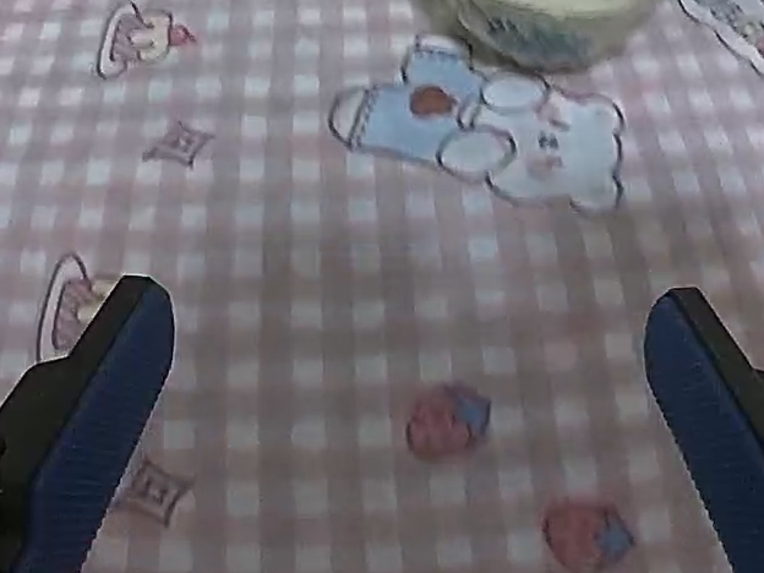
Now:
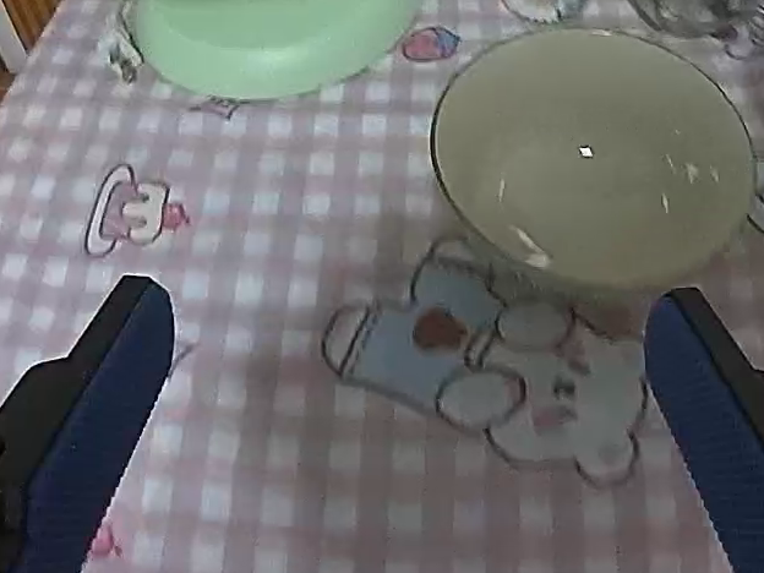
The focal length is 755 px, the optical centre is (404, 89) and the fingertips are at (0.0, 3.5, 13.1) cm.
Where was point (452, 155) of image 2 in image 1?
out of view
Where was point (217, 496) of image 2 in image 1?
[248, 258]
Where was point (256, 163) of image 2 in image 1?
out of view
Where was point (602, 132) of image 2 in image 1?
out of view
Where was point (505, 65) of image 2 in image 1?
out of view
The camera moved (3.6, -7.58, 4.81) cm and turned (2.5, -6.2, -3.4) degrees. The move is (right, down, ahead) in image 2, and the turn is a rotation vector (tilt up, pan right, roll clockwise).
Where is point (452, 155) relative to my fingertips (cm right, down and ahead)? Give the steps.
Same point in image 1: out of view, so can't triangulate
Estimated depth: about 28.4 cm
Right of the camera = (x - centre x) * depth / focal length = (452 - 404) * 28.4 / 755 = 1.8 cm
Down from the camera = (y - centre y) * depth / focal length = (155 - 89) * 28.4 / 755 = 2.5 cm
Offset = (right, down, depth) - fingertips = (1.8, 2.5, 28.4) - (0.0, 3.5, 13.1) = (1.8, -1.0, 15.3) cm
Between the fingers? no
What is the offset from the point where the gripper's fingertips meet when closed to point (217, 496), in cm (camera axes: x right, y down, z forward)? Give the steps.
Same point in image 1: (248, 258)
Lens distortion: too large to triangulate
Estimated depth: about 25.1 cm
Right of the camera: about -7.1 cm
Down from the camera: about 15.5 cm
Offset = (right, down, depth) - fingertips = (-7.1, 15.5, 25.1) - (0.0, 3.5, 13.1) = (-7.1, 12.0, 12.0) cm
Between the fingers? no
